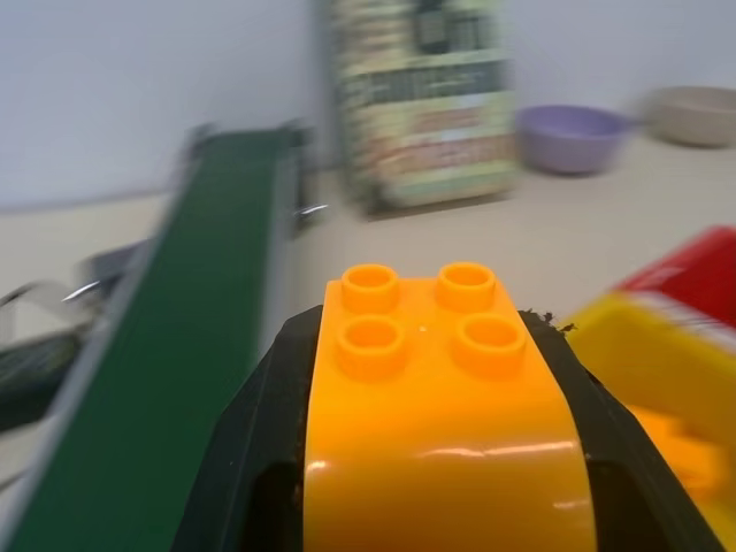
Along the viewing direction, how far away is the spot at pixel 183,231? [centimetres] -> Roughly 31.6 cm from the viewpoint.
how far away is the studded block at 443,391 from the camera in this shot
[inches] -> 2.4 in.
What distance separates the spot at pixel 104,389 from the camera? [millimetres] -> Close to 201 mm.
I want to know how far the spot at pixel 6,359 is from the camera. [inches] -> Close to 11.0 in.
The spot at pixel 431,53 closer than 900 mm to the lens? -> Yes.
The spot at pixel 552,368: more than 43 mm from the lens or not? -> Yes.
